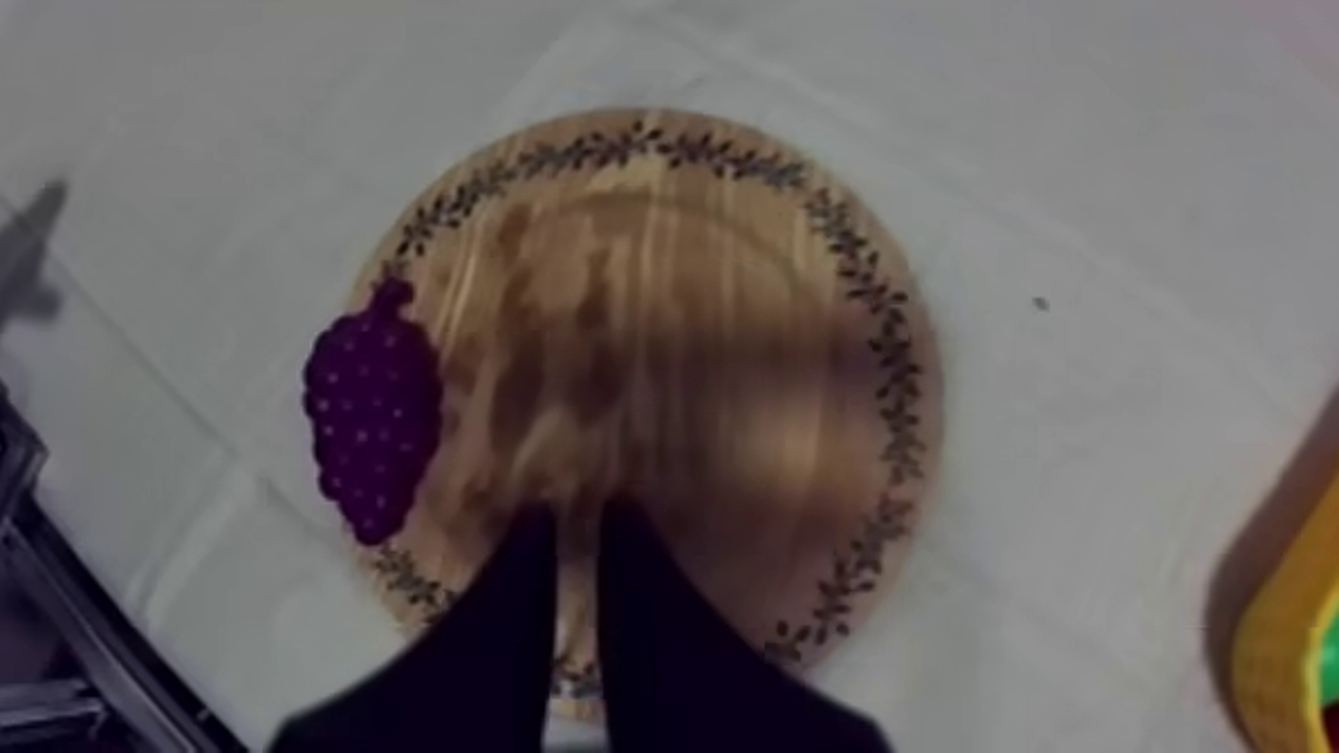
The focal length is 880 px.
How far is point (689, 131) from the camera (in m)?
0.437
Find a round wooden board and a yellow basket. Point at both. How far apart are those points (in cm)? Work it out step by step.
Round wooden board: at (667, 310), depth ≈ 42.4 cm
Yellow basket: at (1284, 626), depth ≈ 27.6 cm
Gap across the image ≈ 29.5 cm
Depth gap = 42.4 - 27.6 = 14.8 cm
Straight-line distance = sqrt(gap across the image^2 + depth gap^2) = sqrt(29.5^2 + 14.8^2) = 33.0 cm
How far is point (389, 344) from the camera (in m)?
0.394
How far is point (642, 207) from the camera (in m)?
0.436
